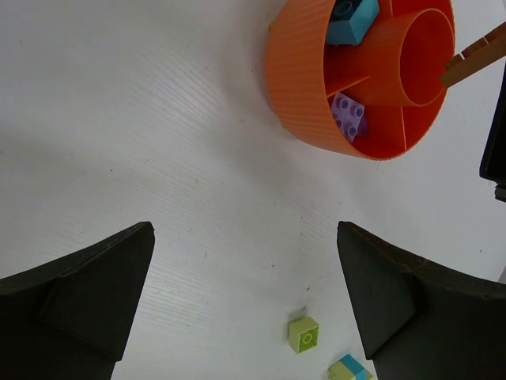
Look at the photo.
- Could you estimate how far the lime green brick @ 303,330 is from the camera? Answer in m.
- 0.368 m
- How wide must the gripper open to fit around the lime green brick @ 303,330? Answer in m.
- 0.039 m
